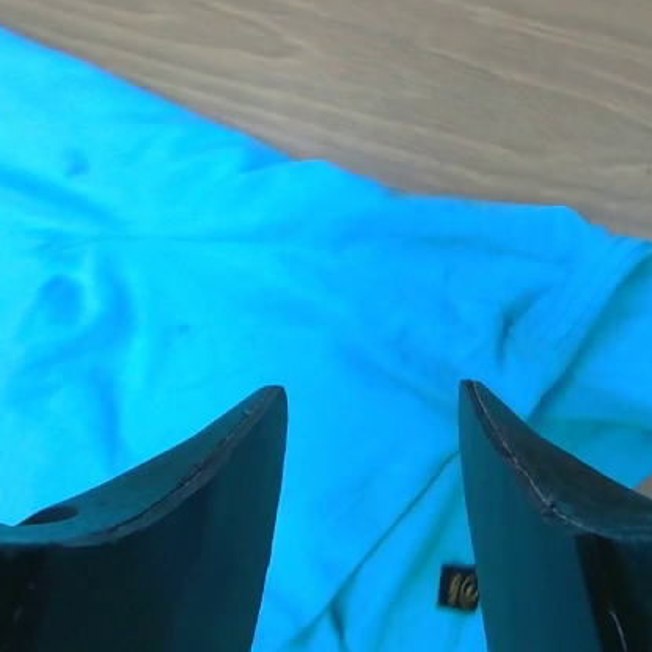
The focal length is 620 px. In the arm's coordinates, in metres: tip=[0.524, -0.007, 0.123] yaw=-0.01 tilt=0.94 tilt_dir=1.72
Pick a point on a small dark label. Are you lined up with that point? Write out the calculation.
Small dark label: pixel (457, 583)
Spot straight below the gripper: (425, 380)
Error right in the image ≈ 0.010 m
Error up in the image ≈ -0.076 m
Image right, in the arm's axes = (cos(yaw), sin(yaw)) = (cos(-0.01), sin(-0.01)) = (1.000, -0.010)
Image up, in the arm's axes = (-sin(yaw), cos(yaw)) = (0.010, 1.000)
Move = error right * image right + error up * image up = 0.010 * (1.000, -0.010) + (-0.076) * (0.010, 1.000) = (0.009, -0.076) m
New position = tip + move = (0.524, -0.007) + (0.009, -0.076) = (0.533, -0.083) m
Length of the move = sqrt(0.009^2 + (-0.076)^2) = 0.077 m
Lined up (within 0.02 m)? 0.077 >= 0.02, so no
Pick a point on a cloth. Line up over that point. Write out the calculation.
Cloth: pixel (112, 264)
Spot straight below the gripper: (425, 380)
Error right in the image ≈ -0.129 m
Error up in the image ≈ 0.047 m
Image right, in the arm's axes = (cos(yaw), sin(yaw)) = (cos(-0.01), sin(-0.01)) = (1.000, -0.010)
Image up, in the arm's axes = (-sin(yaw), cos(yaw)) = (0.010, 1.000)
Move = error right * image right + error up * image up = -0.129 * (1.000, -0.010) + 0.047 * (0.010, 1.000) = (-0.129, 0.048) m
New position = tip + move = (0.524, -0.007) + (-0.129, 0.048) = (0.395, 0.041) m
Length of the move = sqrt((-0.129)^2 + 0.048^2) = 0.138 m
Lined up before the move (within 0.02 m)? 0.138 >= 0.02, so no
